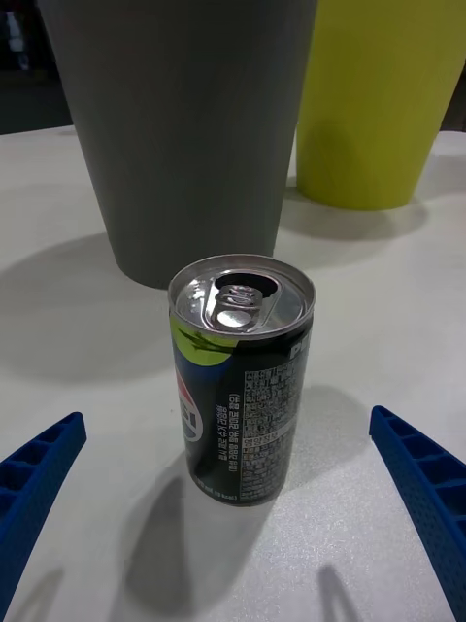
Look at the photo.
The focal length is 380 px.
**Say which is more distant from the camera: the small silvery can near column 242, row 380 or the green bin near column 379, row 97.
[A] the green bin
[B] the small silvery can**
[A] the green bin

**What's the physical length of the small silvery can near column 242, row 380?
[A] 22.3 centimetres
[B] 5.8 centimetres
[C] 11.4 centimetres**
[C] 11.4 centimetres

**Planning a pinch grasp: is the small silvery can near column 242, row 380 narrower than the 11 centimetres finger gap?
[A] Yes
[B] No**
[A] Yes

